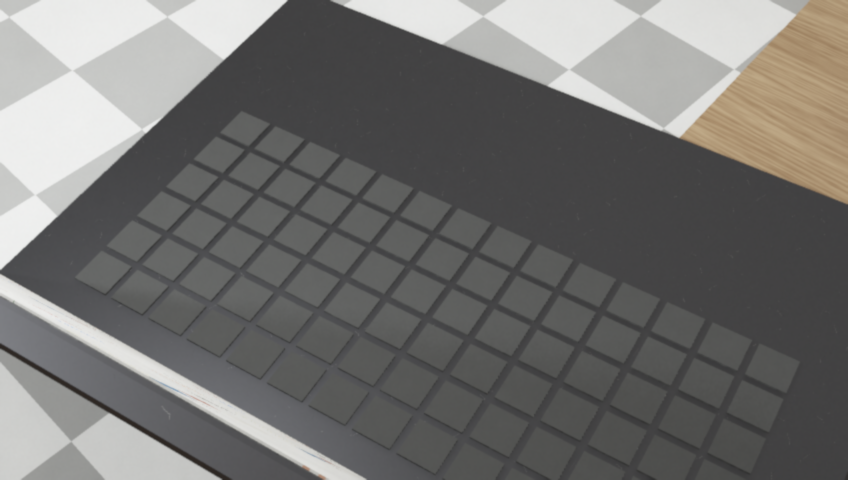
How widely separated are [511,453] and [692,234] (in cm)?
12.9

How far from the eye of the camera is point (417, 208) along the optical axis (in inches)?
17.81

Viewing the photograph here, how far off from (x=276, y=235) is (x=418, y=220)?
0.195 feet

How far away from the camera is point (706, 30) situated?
1.800 ft

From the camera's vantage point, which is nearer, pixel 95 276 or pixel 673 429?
pixel 673 429

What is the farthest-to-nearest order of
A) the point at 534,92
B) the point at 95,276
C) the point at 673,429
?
the point at 534,92
the point at 95,276
the point at 673,429

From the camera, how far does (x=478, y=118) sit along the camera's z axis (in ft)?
1.60

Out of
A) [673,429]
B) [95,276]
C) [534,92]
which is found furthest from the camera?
[534,92]

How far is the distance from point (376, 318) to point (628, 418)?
0.338ft

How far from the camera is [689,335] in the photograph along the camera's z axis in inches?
16.22

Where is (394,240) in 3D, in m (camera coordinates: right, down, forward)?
(-0.012, 0.000, 0.441)

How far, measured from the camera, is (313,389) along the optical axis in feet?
1.30

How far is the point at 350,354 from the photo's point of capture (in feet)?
1.33

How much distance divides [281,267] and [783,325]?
20.0 centimetres

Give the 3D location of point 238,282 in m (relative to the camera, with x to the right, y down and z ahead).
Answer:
(-0.074, 0.017, 0.428)

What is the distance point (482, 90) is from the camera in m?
0.50

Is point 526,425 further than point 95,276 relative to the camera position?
No

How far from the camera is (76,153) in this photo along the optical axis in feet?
1.62

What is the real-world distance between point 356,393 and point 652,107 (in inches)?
8.49

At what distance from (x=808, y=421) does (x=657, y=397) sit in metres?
0.06

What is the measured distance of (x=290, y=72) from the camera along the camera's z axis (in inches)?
19.96

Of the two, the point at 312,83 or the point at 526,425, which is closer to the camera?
the point at 526,425

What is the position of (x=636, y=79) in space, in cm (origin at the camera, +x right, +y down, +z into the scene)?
(10.5, -7.9, 52.5)
